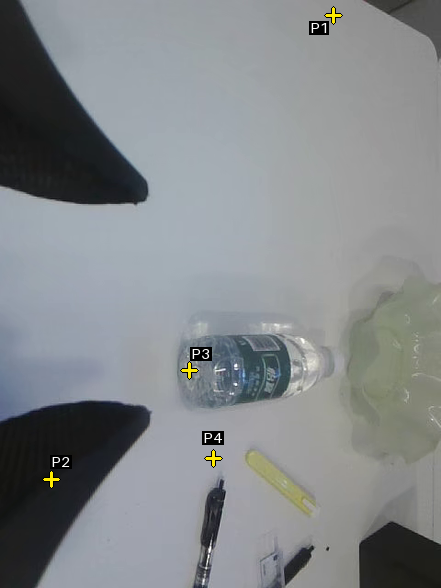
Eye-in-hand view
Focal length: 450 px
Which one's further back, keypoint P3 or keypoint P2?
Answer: keypoint P3
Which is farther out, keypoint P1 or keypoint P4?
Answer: keypoint P1
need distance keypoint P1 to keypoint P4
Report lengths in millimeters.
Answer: 485 mm
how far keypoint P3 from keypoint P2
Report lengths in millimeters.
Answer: 305 mm
